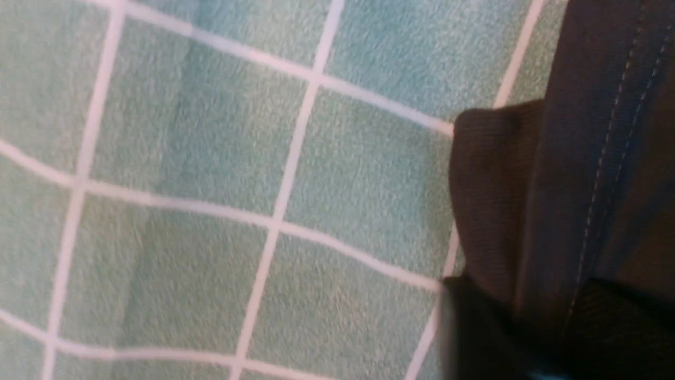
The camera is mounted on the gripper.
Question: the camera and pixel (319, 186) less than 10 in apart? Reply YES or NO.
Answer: YES.

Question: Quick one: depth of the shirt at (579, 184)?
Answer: 4.2 in.

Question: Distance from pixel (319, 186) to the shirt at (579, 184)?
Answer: 2.4 in.

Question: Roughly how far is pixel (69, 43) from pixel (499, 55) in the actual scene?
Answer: 4.2 in.

